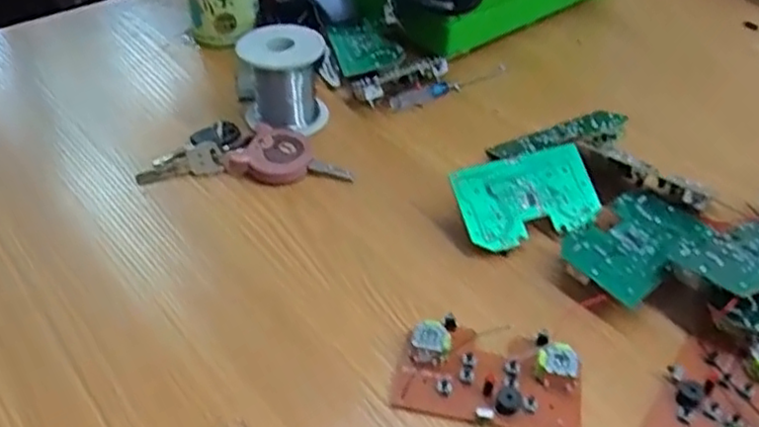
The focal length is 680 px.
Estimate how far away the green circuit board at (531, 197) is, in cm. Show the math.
Edges: (461, 218), (590, 177)
Physical size ~ 8.5 cm
Apparent size = sqrt((590 - 461)**2 + (218 - 177)**2) = 135 px
Depth = focal length * physical size / apparent size = 680 * 8.5 / 135 = 42.8 cm
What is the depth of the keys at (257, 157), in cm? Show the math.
Edges: (136, 177), (352, 175)
Physical size ~ 15.4 cm
Apparent size = sqrt((352 - 136)**2 + (177 - 175)**2) = 216 px
Depth = focal length * physical size / apparent size = 680 * 15.4 / 216 = 48.5 cm
